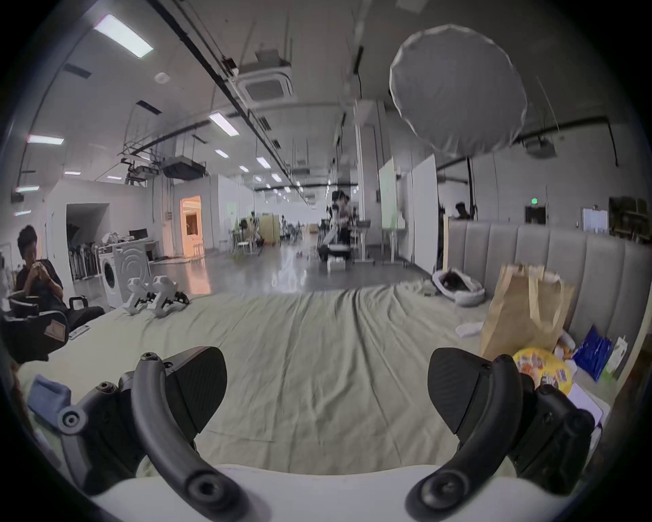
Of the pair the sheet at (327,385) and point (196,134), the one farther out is point (196,134).
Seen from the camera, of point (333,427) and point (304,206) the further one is point (304,206).
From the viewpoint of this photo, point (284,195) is 7.1 m away.
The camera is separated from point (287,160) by 7.1 m.
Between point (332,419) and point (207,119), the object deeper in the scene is point (207,119).
